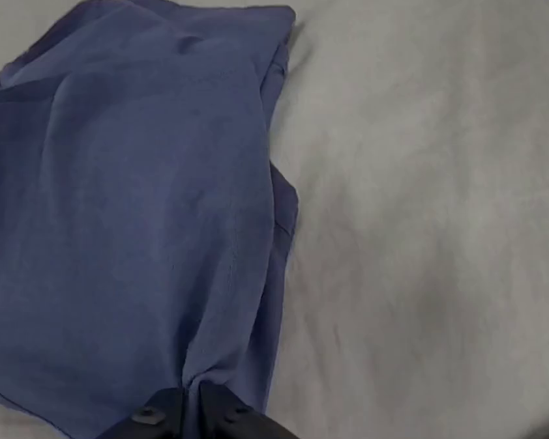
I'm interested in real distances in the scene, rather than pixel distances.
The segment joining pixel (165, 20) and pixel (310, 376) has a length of 0.224 meters.
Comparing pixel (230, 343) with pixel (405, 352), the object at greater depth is pixel (405, 352).
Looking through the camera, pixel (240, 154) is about 0.160 meters away.
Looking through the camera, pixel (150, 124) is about 0.169 meters away.
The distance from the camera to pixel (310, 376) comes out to 0.143 meters.
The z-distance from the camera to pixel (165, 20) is 0.215 meters.
